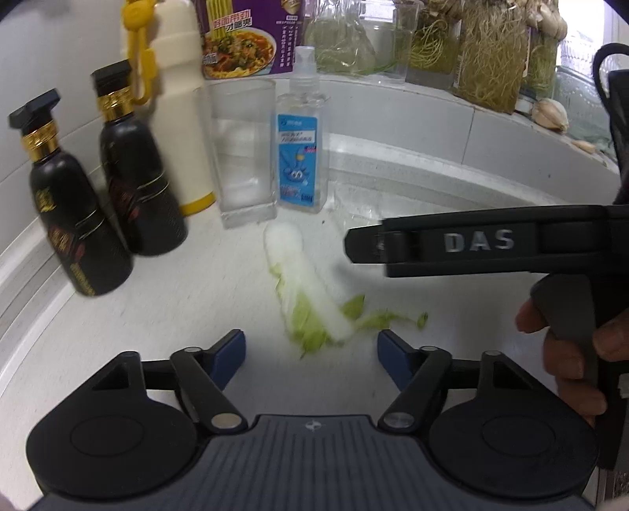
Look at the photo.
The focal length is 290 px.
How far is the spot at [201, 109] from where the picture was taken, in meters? 0.182
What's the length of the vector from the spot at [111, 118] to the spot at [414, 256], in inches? 8.1
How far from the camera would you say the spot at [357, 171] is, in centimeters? 24.1
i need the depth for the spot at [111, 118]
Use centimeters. 13.9
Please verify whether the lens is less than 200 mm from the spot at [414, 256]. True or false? True
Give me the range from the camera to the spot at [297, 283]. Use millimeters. 185
